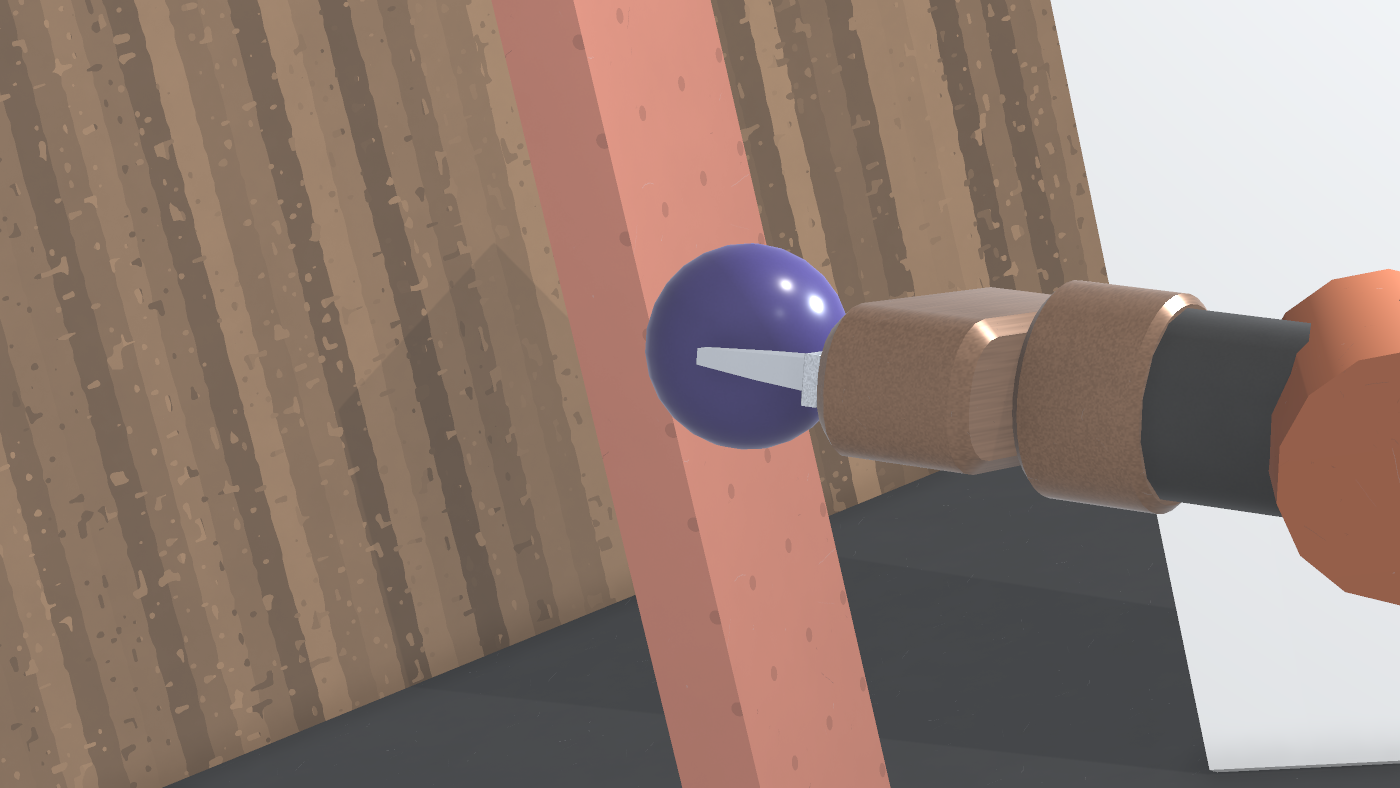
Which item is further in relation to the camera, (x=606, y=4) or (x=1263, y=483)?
(x=606, y=4)

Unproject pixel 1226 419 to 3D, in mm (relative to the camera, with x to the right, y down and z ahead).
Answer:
(157, 8, 1377)

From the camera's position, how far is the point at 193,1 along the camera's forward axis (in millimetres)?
3874

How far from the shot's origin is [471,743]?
3.899m

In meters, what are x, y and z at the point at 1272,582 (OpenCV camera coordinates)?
(0.423, 0.139, 3.400)

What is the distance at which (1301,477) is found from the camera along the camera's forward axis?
1343mm

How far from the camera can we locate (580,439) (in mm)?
4119

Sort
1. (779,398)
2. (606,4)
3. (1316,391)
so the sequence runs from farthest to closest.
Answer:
1. (606,4)
2. (779,398)
3. (1316,391)

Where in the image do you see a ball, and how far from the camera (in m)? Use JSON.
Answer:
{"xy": [738, 317], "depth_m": 1.460}

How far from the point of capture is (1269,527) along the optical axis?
3385mm

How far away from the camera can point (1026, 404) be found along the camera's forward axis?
4.611ft

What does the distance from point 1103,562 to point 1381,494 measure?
8.654ft

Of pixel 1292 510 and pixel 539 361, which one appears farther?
pixel 539 361

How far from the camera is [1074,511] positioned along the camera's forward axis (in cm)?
411.8

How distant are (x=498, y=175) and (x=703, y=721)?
6.167 feet

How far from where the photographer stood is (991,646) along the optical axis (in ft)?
12.603

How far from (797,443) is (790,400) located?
0.808m

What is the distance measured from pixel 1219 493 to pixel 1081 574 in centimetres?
257.6
